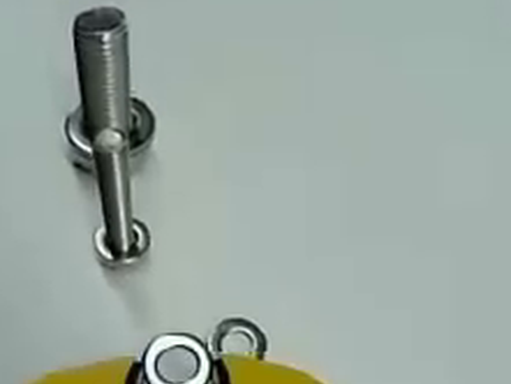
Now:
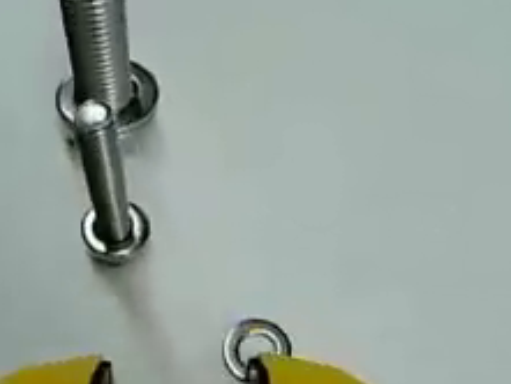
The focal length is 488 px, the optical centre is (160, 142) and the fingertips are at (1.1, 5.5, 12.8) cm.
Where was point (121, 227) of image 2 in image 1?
[126, 240]
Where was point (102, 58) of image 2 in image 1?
[108, 94]
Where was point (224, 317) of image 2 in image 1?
[211, 316]
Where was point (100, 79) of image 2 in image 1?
[106, 112]
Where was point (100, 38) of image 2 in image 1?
[108, 76]
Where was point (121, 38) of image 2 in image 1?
[124, 76]
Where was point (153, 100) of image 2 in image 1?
[150, 130]
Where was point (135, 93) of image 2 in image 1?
[134, 124]
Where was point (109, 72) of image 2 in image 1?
[114, 106]
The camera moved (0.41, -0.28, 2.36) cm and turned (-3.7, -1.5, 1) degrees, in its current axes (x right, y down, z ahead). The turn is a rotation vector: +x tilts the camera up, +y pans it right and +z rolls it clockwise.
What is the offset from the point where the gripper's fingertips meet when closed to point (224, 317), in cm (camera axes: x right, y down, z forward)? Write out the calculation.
In image 1: (211, 316)
Lens distortion: small
Without the rotation = (211, 316) rotated by (3.7, 1.5, -1) degrees = (225, 281)
Parallax in y = 281 − 317 = -36 px
Pixels from centre = 281 − 142 = 139 px
Depth = (focal length × move down − pixels from centre × move ahead) ÷ parallax = (488 × (-0.28) − 139 × 2.36) ÷ (-36) = (-136.64 − 328.04) ÷ (-36) = -464.68 ÷ (-36) = 12.9 cm
Right of the camera ≈ 1.8 cm
Down from the camera ≈ 4.9 cm
Offset = (right, down, depth) − fingertips = (1.8, 4.9, 12.9) − (1.1, 5.5, 12.8) = (0.7, -0.6, 0.1) cm
Would the fingertips close on that exact spot? yes
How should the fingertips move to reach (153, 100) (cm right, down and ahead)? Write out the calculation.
In image 1: (150, 130)
Lens distortion: small
Without the rotation = (150, 130) rotated by (3.7, 1.5, -1) degrees = (162, 98)
Parallax in x = 162 − 153 = 9 px, too small to triangulate
Depth ≈ 16.6 cm
Right of the camera = (x − centre x) × depth ÷ focal length = (153 − 160) × 16.6 ÷ 488 = -0.2 cm
Down from the camera = (y − centre y) × depth ÷ focal length = (100 − 142) × 16.6 ÷ 488 = -1.4 cm
Offset = (right, down, depth) − fingertips = (-0.2, -1.4, 16.6) − (1.1, 5.5, 12.8) = (-1.3, -6.9, 3.8) cm
Would the fingertips close on that exact spot? no
